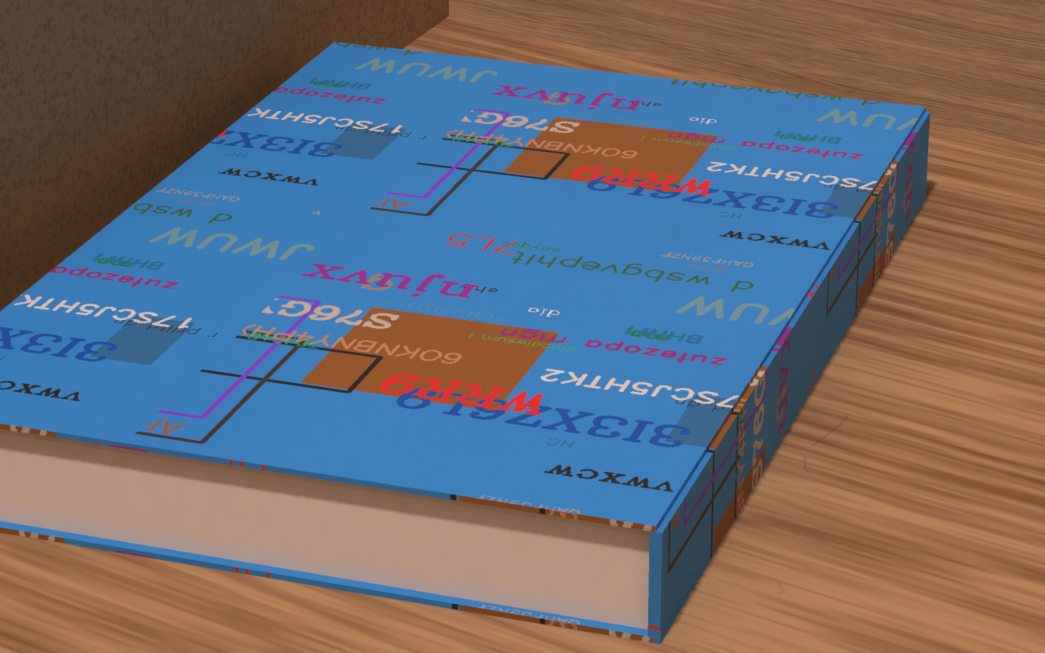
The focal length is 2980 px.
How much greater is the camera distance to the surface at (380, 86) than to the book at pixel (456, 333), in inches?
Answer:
Estimated 4.6 inches.
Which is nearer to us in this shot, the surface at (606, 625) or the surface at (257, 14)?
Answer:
It looks like the surface at (606, 625) is nearer.
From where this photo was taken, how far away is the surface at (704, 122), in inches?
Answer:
It's roughly 24.0 inches from the lens.
